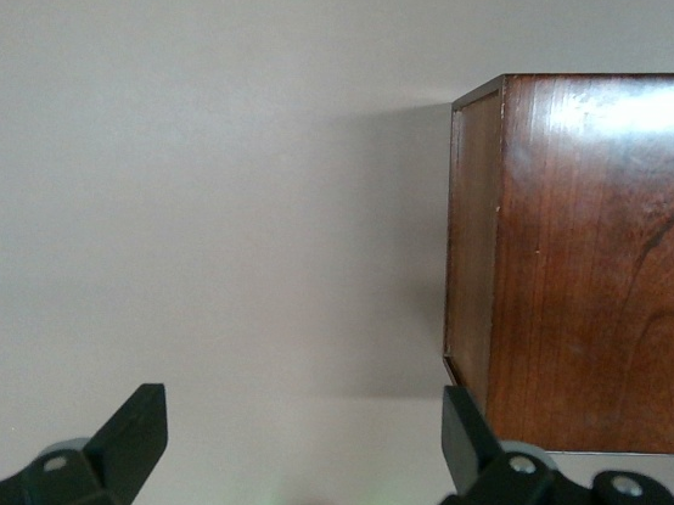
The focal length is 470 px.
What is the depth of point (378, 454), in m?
0.68
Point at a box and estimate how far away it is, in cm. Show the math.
Pixel: (597, 265)
Edge pixels: (580, 74), (580, 449)
Span in pixels = 449 − 74 = 375 px
Real span ≈ 33.8 cm
Depth = focal length × real span / span in pixels = 470 × 33.8 / 375 = 42.4 cm
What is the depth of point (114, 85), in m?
0.62
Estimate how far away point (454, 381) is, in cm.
57.5
